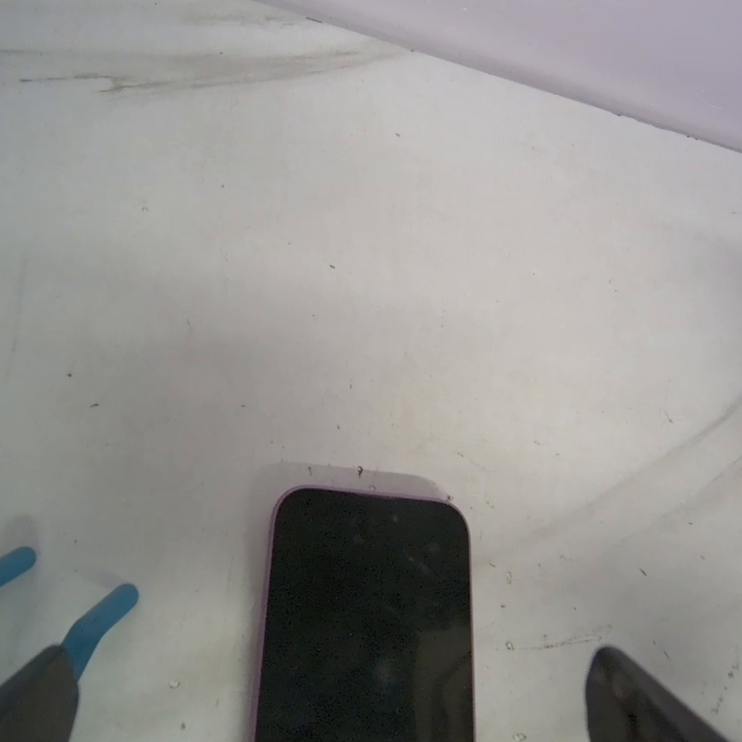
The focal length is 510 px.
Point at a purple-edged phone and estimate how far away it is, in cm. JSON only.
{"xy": [369, 694], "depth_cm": 15.9}
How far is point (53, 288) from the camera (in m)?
0.19
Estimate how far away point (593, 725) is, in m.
0.10
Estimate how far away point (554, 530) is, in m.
0.20
